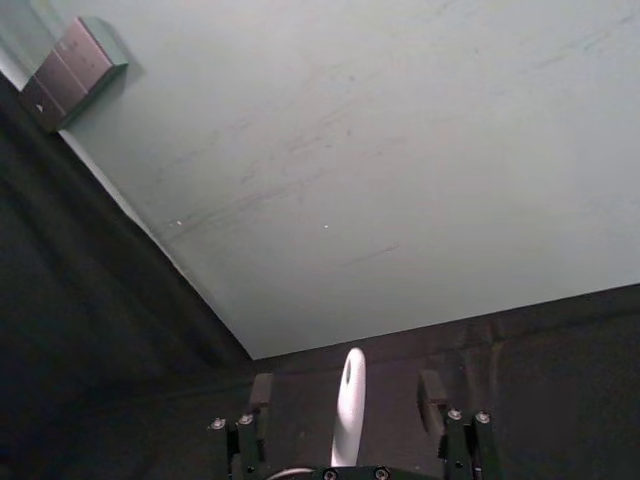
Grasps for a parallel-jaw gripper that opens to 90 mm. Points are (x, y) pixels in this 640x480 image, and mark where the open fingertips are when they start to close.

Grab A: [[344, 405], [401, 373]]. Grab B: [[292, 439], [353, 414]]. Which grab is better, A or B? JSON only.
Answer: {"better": "A", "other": "misses"}

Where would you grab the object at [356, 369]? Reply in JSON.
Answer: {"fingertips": [[343, 417], [409, 389]]}

